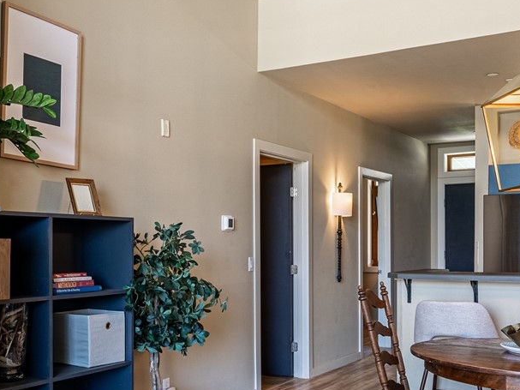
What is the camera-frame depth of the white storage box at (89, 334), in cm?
352.5
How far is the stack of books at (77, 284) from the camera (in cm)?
348.1
